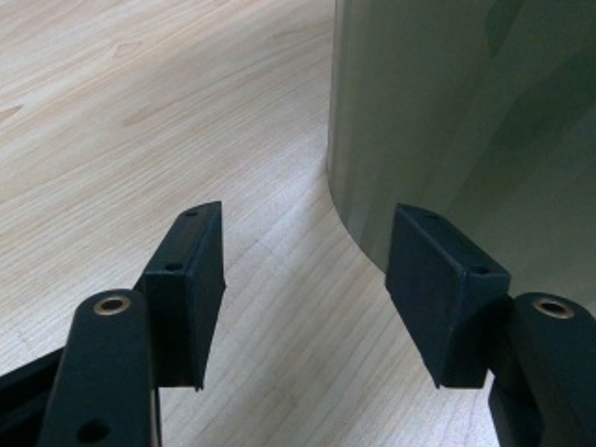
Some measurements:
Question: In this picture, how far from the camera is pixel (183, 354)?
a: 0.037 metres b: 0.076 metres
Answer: b

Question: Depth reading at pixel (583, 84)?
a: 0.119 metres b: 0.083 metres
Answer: b

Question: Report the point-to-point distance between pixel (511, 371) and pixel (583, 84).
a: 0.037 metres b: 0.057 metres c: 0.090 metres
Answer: b

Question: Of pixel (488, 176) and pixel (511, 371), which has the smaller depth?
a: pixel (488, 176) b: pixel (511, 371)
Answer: b

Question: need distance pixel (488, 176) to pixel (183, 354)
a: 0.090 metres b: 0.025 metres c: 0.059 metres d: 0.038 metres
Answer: a

